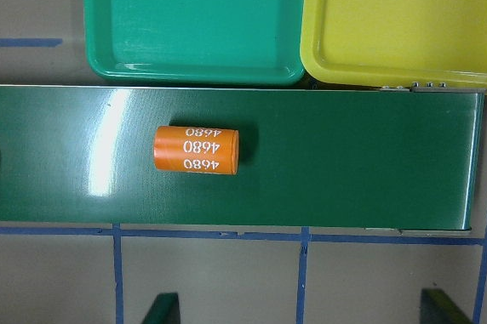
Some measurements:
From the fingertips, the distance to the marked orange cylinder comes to 10 in.
